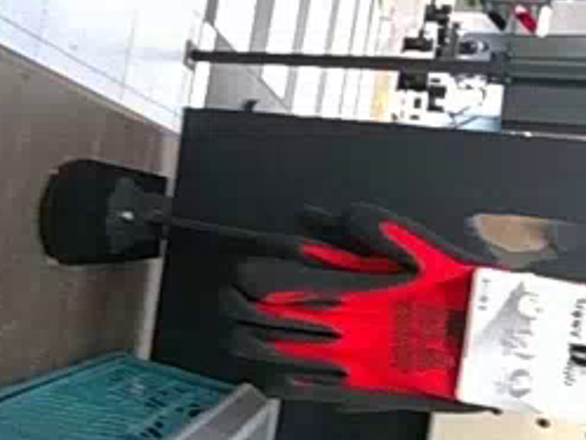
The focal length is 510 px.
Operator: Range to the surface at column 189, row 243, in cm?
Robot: Approx. 48.4 cm.
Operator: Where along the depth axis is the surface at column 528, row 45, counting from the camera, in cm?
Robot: Approx. 157.1 cm.
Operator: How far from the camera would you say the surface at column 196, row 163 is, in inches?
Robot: Approx. 19.1 in.
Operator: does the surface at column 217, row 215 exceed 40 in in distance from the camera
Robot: No.
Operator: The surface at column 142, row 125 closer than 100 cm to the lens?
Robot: Yes.
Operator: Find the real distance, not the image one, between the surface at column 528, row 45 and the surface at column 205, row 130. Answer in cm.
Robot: Approx. 139.9 cm.
